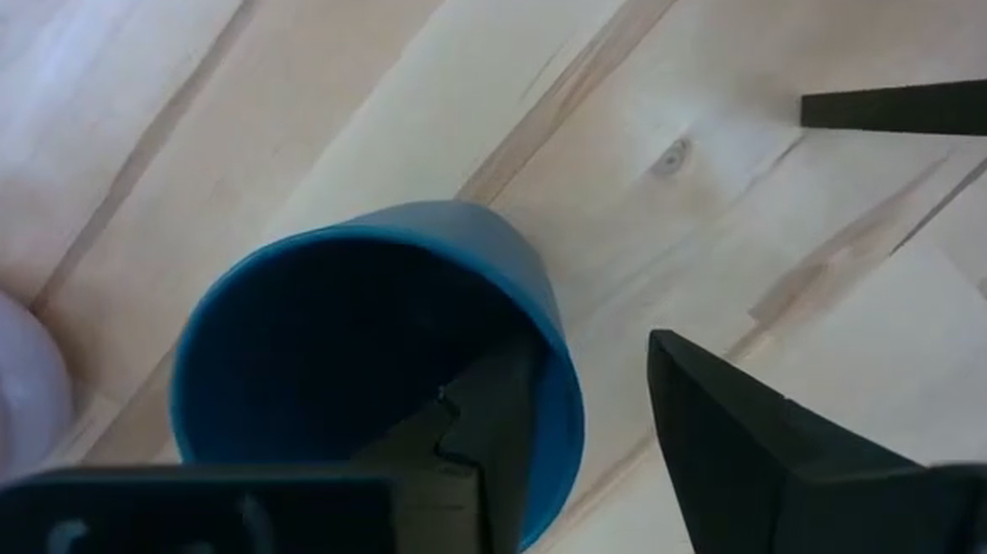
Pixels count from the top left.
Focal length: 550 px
The sideways direction that takes the gripper toward the plank at column 137, row 37 is left.
If the robot picked up the blue cup at column 361, row 308, it would carry it to the plank at column 137, row 37 by moving it to the left in the frame.
The vertical direction in the picture that takes the blue cup at column 361, row 308 to the plank at column 137, row 37 is up.
